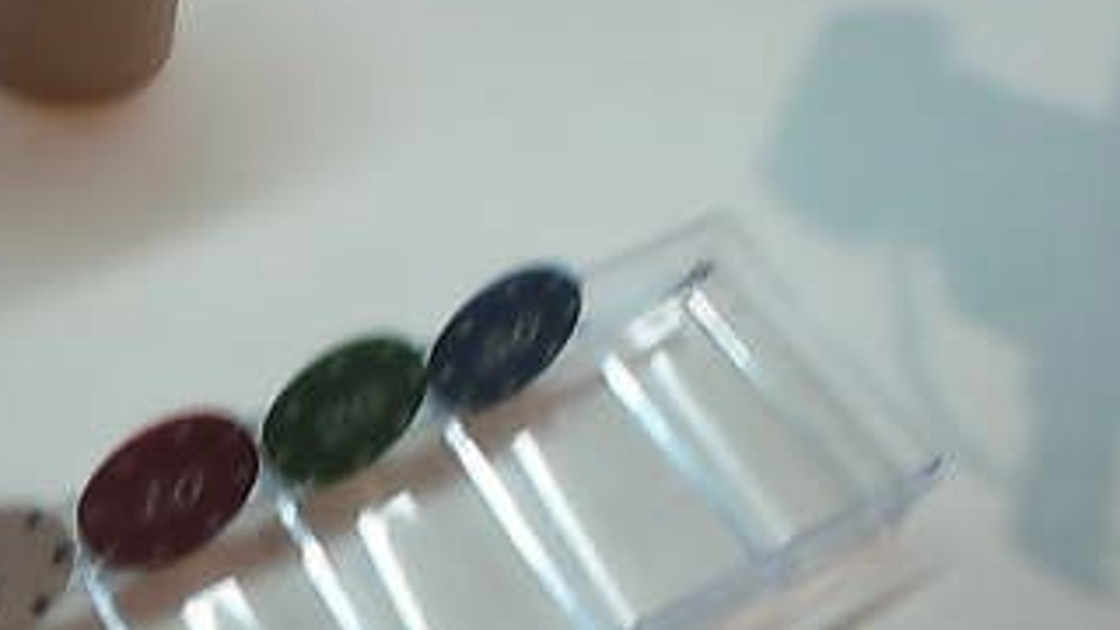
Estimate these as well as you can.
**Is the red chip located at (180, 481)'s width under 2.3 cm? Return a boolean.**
false

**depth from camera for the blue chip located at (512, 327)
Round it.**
approximately 33 cm

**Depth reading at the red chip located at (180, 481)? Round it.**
approximately 31 cm

